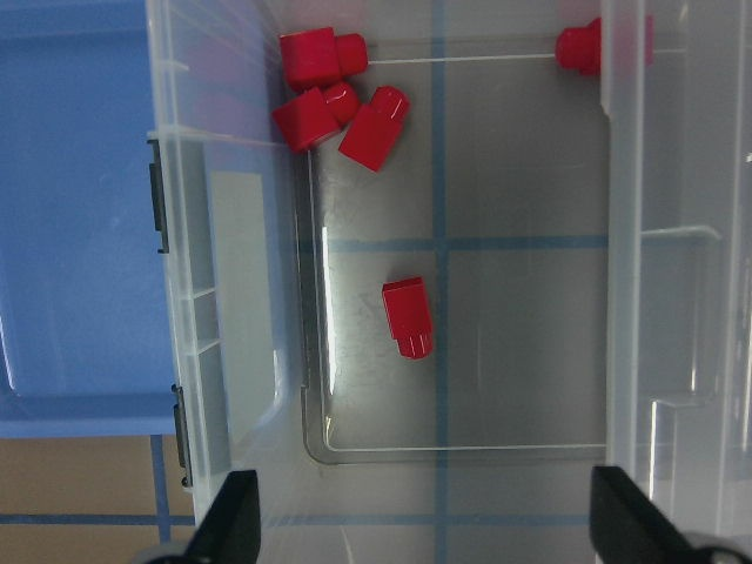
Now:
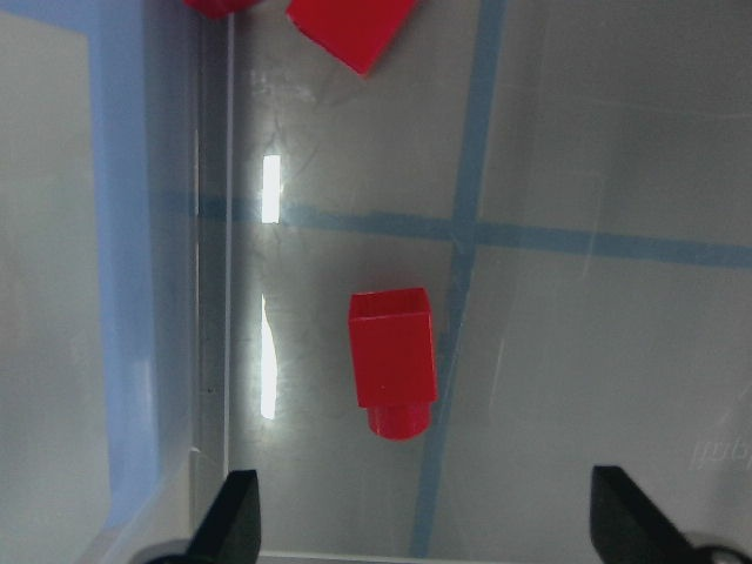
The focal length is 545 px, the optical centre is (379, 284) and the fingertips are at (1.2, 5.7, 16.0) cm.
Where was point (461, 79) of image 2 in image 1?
[427, 165]
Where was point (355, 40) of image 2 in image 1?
[372, 159]
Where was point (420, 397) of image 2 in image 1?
[424, 330]
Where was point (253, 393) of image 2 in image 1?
[334, 346]
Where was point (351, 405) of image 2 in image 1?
[389, 347]
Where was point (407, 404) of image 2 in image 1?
[418, 335]
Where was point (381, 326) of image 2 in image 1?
[399, 292]
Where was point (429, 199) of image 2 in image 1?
[419, 229]
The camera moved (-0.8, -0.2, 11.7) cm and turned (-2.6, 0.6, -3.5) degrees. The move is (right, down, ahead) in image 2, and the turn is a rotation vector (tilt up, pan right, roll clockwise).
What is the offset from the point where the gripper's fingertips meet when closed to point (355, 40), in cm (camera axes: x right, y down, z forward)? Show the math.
In image 1: (372, 159)
Lens distortion: small
Without the rotation = (372, 159) rotated by (2.6, -0.6, 3.5) degrees = (375, 132)
Disparity in y = 132 - 40 = 92 px
Pixels from centre = 132 - 284 = -152 px
Depth = (focal length · move down - pixels from centre · move ahead) / disparity = (545 · (-0.2) - (-152) · 11.7) / 92 = (-109 - (-1778.4)) / 92 = 1669.4 / 92 = 18.1 cm
Right of the camera = (x - centre x) · depth / focal length = (355 - 379) · 18.1 / 545 = -0.8 cm
Down from the camera = (y - centre y) · depth / focal length = (40 - 284) · 18.1 / 545 = -8.1 cm
Offset = (right, down, depth) - fingertips = (-0.8, -8.1, 18.1) - (1.2, 5.7, 16.0) = (-2.0, -13.8, 2.1) cm
Is that point where the fingertips would close? no
